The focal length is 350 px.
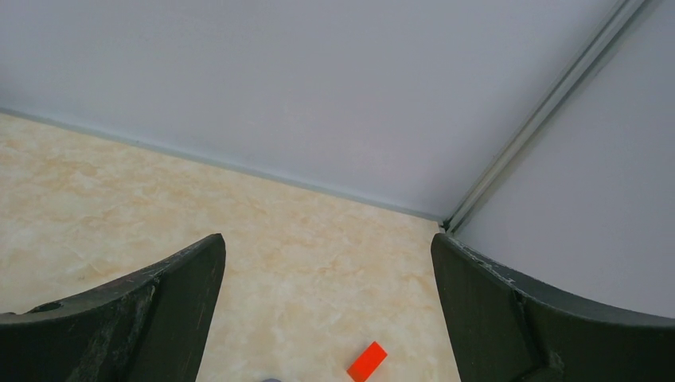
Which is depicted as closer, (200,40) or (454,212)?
(200,40)

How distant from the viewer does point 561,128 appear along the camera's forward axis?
0.55 m

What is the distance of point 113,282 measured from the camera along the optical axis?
0.291 feet

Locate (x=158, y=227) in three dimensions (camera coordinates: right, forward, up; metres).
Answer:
(-0.270, 0.517, -0.051)

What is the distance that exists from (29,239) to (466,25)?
668mm

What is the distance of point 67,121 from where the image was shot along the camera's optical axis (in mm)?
619

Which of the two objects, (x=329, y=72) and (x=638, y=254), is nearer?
(x=638, y=254)

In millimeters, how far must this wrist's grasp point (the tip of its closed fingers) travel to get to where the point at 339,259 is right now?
441

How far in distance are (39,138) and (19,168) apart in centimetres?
7.5

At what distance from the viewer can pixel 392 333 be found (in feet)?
1.69

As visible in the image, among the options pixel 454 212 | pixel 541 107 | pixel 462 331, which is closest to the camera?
pixel 462 331

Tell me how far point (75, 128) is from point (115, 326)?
712mm

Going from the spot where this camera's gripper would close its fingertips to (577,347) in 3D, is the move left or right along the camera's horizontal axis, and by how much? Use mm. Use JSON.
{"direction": "right", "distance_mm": 47}

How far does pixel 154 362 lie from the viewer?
0.09 metres

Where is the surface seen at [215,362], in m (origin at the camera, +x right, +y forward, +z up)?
(-0.148, 0.412, -0.204)

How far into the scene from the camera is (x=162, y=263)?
4.14 inches

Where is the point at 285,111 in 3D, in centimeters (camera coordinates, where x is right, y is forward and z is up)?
(-9.2, 60.3, 14.4)

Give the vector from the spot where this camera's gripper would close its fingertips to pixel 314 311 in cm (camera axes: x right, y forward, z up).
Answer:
(-2.9, 35.0, -15.1)

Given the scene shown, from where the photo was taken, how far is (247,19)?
503 millimetres

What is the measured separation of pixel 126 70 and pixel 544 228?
716mm

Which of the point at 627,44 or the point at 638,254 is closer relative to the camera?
the point at 638,254

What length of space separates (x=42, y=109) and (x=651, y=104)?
3.066 ft

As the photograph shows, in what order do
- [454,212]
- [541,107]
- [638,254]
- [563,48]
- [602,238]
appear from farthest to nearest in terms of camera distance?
[454,212], [541,107], [563,48], [602,238], [638,254]

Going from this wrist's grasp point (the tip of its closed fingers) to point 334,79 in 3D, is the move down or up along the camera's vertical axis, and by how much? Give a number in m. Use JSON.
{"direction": "up", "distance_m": 0.207}

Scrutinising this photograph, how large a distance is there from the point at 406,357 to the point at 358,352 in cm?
7.3

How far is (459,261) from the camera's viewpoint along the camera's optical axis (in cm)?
11.6

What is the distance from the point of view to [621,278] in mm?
404
